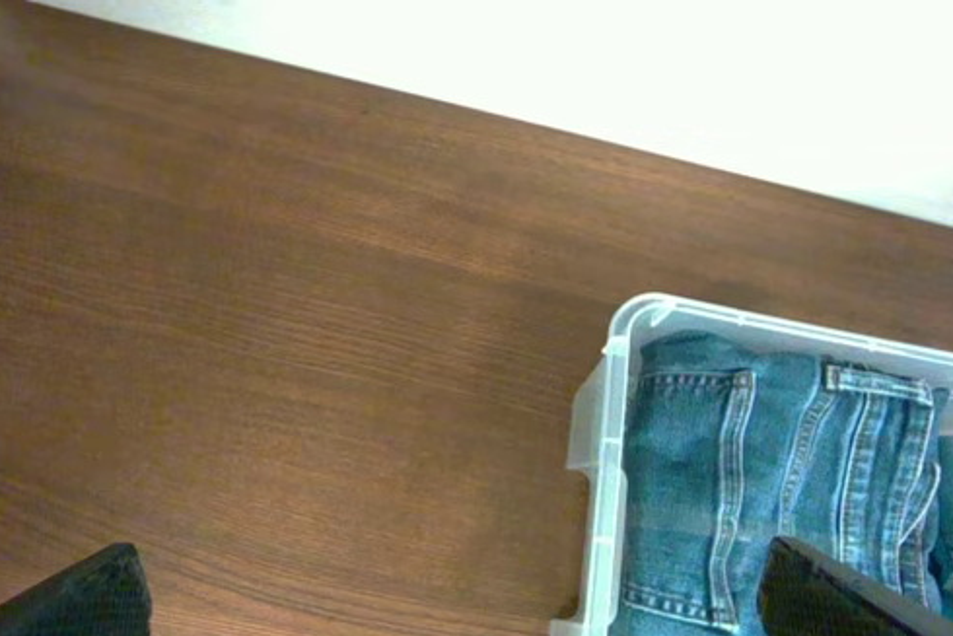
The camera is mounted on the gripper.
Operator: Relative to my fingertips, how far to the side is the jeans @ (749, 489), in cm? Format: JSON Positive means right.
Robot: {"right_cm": 16.4}
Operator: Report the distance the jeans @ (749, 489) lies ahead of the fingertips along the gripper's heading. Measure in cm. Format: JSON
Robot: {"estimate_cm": 21.4}
